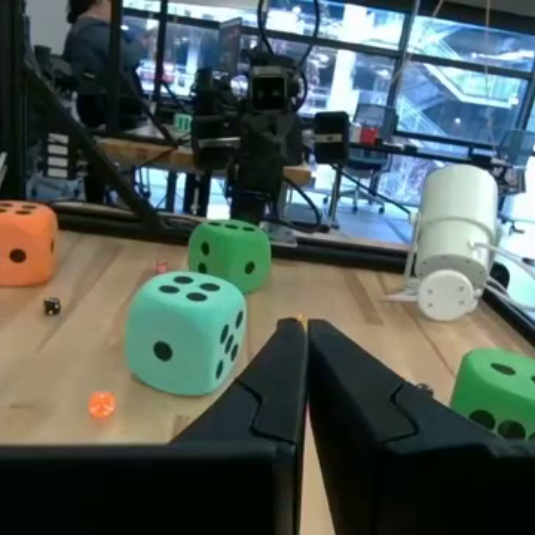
Input: Which side of the bright green die at <514, 394>, left or right as the camera sees it, would you poke so that it slides farther from the teal die at <187, 306>?
Output: Left.
Input: From the camera's view, which side of the bright green die at <514, 394> faces away from the teal die at <187, 306>, left or right, so a sideways reach there won't hit the teal die at <187, 306>?
Output: Right.
Input: In a y-up frame laid over the photo, is the y component of the offset vector from the bright green die at <514, 394> toward the teal die at <187, 306> positive or negative?
Output: Positive.
